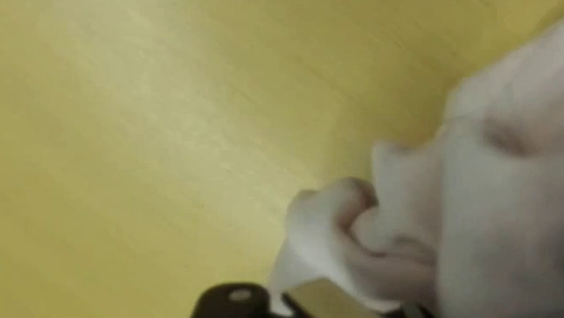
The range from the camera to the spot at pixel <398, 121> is four hundred ninety-one millimetres.
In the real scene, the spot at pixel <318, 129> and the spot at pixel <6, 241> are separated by four hundred one millimetres, point to point.
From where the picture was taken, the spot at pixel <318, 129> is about five hundred twenty-five millimetres away.
